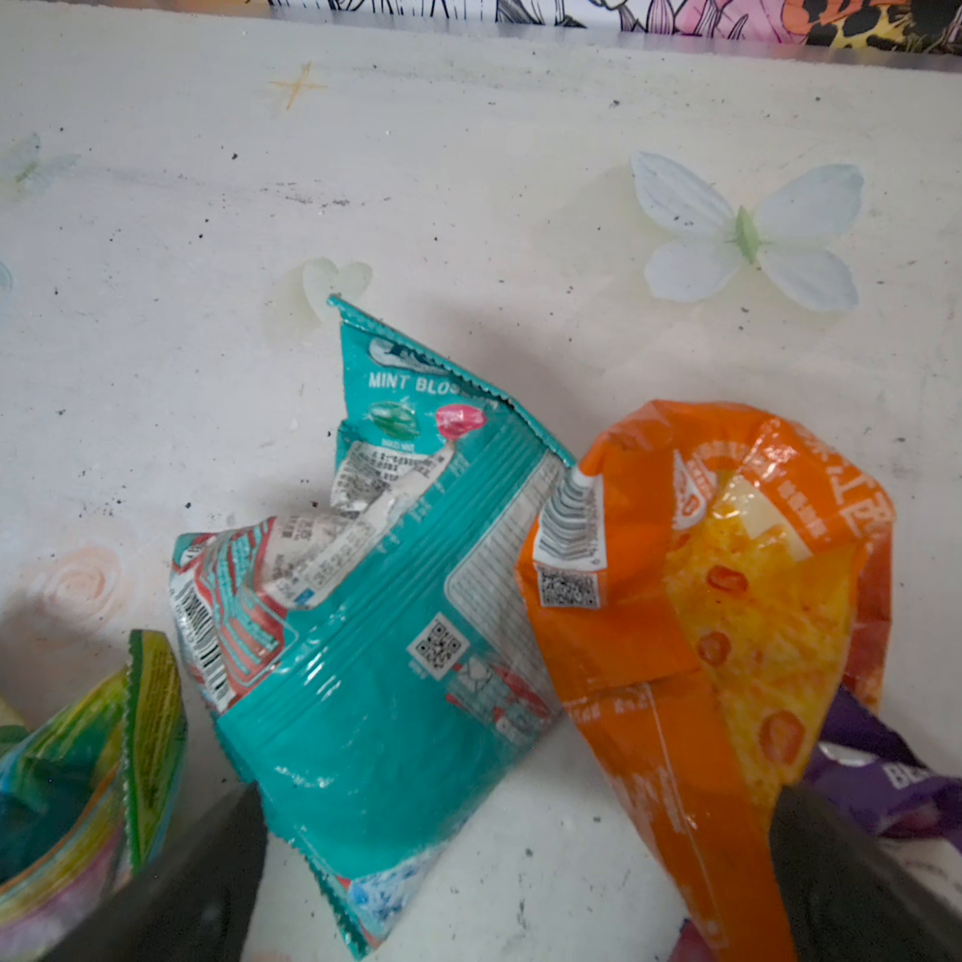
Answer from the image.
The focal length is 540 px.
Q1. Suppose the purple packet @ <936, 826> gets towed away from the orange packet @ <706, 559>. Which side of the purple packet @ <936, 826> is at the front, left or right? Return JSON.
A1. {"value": "right"}

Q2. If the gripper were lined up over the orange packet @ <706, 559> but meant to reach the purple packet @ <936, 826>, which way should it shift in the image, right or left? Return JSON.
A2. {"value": "right"}

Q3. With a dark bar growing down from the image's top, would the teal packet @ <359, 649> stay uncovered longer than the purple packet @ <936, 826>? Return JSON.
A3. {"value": "no"}

